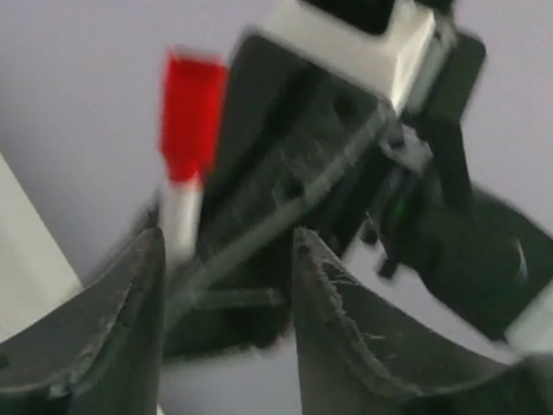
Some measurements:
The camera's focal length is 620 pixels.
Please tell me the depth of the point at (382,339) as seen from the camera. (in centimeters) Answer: 8.6cm
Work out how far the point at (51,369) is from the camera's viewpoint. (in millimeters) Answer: 71mm
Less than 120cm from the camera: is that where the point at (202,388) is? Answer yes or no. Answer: yes
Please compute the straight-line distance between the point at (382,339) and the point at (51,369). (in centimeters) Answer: 4.3cm
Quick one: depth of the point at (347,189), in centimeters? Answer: 22.3cm
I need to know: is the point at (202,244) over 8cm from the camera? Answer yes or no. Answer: yes
